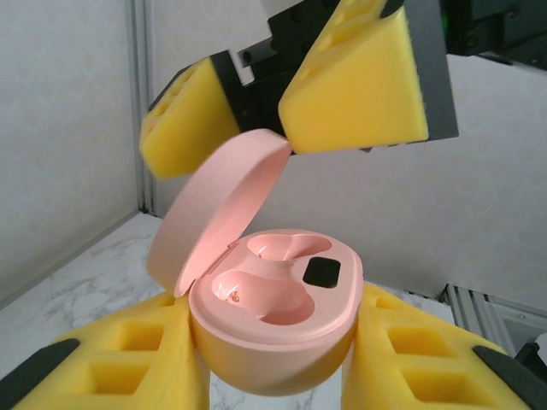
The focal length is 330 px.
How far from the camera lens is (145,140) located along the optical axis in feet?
0.424

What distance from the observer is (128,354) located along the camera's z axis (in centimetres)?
5.6

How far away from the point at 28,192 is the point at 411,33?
2.033 ft

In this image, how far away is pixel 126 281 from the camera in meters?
0.591

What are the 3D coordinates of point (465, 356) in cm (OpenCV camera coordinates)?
(3.4, 2.7, 5.8)

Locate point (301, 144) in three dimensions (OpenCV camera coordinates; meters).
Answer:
(0.008, -0.016, 0.088)

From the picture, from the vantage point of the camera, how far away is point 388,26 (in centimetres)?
7.8

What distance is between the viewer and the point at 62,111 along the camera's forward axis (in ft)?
1.805

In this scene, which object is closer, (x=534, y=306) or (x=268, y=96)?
(x=268, y=96)

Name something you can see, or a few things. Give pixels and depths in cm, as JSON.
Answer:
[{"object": "pink charging case", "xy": [273, 350], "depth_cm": 5.9}]

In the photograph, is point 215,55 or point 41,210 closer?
point 215,55

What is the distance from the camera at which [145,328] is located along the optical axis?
0.067 meters

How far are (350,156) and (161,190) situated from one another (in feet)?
1.531

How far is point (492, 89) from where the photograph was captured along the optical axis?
1.760ft

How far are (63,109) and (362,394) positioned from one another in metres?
0.640

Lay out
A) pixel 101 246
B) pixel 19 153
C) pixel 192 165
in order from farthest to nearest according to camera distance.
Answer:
pixel 101 246
pixel 19 153
pixel 192 165

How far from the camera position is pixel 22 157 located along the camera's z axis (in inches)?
19.83

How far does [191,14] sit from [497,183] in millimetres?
648
